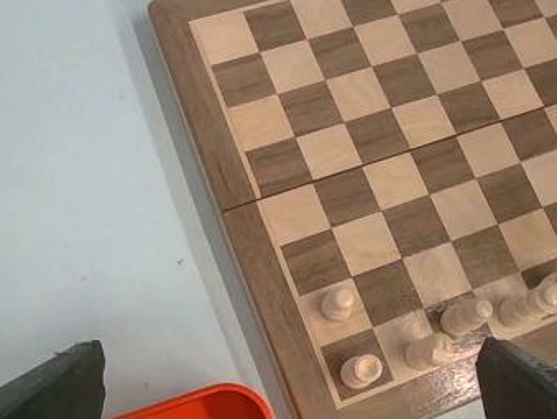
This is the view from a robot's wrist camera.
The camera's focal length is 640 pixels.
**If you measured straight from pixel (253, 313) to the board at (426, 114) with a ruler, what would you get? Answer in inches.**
Around 6.2 in.

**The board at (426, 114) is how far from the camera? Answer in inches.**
15.2 in, roughly.

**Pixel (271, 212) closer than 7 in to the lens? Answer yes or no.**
no

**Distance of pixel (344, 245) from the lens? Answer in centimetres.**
35.4 cm, roughly.

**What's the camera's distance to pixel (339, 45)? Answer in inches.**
It's 15.7 in away.

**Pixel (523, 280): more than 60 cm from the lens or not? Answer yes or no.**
no

